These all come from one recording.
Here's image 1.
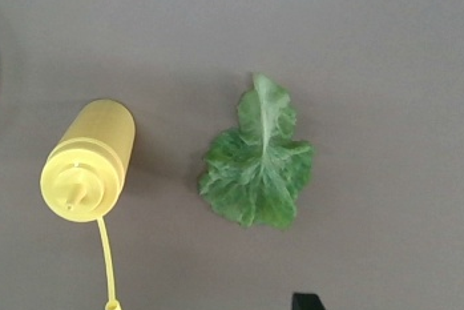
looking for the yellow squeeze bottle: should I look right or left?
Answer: Left.
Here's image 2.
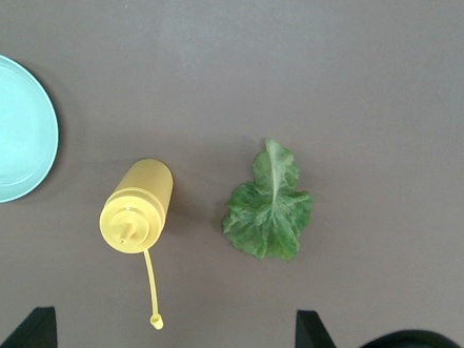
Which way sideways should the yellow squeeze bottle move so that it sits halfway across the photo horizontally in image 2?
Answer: Right.
